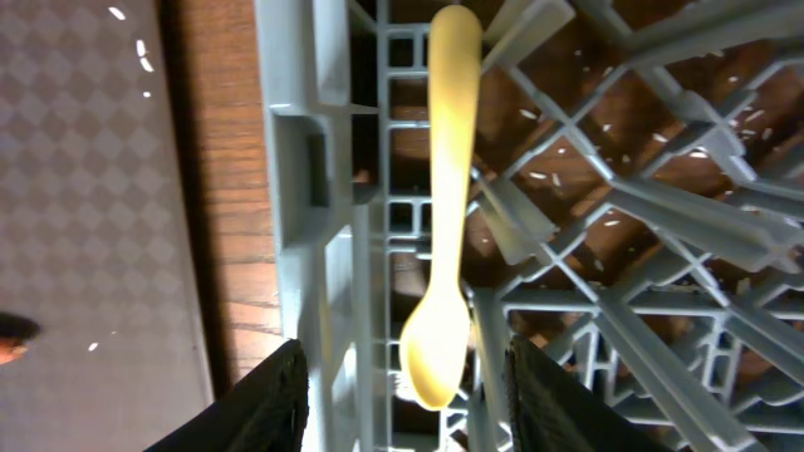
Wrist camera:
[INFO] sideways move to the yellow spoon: Right 1.4 cm.
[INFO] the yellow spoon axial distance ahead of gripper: 6.0 cm.
